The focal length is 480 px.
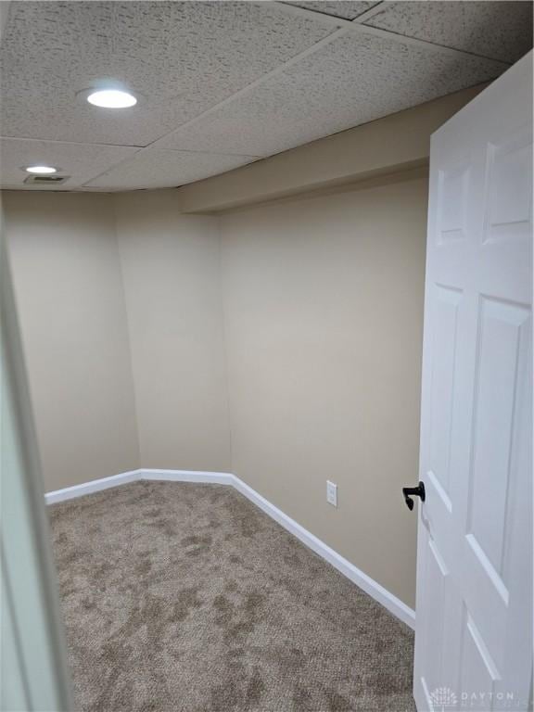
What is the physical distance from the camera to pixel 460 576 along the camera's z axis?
1.29 m

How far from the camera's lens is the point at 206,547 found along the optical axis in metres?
2.80

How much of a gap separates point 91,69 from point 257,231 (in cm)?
175

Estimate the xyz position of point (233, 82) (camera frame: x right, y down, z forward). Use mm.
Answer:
(-87, -702, 1228)

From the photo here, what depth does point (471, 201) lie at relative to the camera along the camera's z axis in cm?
117

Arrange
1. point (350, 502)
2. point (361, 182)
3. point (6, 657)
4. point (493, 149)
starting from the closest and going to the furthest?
1. point (6, 657)
2. point (493, 149)
3. point (361, 182)
4. point (350, 502)

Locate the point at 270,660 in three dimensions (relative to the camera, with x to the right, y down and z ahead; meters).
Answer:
(0.01, 1.26, 1.98)

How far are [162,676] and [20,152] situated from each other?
219 cm

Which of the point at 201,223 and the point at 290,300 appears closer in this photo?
the point at 290,300

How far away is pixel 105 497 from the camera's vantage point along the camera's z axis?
136 inches

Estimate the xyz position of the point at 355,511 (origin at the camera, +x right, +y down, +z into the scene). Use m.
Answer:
(0.45, 0.78, 2.42)

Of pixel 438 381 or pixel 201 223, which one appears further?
pixel 201 223

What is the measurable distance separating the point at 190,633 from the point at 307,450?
107cm

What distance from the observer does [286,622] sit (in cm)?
219

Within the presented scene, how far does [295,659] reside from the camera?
1982mm

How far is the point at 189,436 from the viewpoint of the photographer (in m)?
3.53

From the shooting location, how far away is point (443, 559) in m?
1.42

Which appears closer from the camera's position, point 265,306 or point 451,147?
point 451,147

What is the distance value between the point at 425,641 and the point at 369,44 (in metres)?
1.80

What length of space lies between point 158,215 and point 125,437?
5.37 feet

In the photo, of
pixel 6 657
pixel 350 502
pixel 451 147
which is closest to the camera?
pixel 6 657

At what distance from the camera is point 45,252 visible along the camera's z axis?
123 inches

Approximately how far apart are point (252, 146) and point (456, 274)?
44.8 inches
